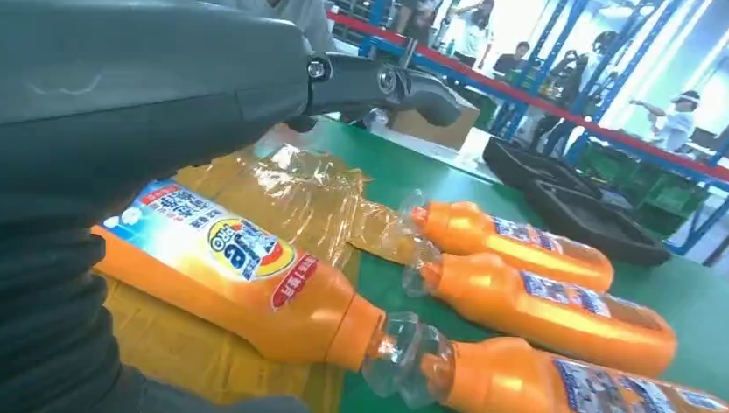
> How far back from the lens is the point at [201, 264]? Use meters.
0.267 m
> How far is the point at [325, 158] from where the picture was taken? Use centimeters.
58.3 cm
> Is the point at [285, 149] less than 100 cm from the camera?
yes
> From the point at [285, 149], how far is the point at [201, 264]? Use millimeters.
323 mm
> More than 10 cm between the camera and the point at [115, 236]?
yes
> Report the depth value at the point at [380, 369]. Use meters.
0.260 m
